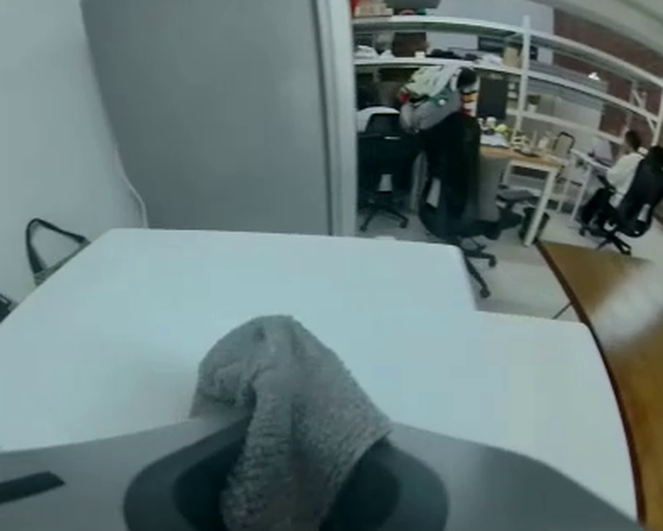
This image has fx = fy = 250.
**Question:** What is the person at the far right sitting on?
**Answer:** The person is sitting on a black office chair.

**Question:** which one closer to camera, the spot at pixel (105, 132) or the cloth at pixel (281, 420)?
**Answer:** The cloth at pixel (281, 420)

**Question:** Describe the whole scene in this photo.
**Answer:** A fuzzy grey cloth is held up close to the camera, in front of a mostly bare white table. Behind it are a grey panel, a white wall and a workspace with black office chairs, desks and white shelving. A person in a light top sits in a chair at the far right.

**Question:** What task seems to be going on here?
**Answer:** The gripper seems to be holding a cloth at a white table, perhaps to wipe it or to fold the cloth.

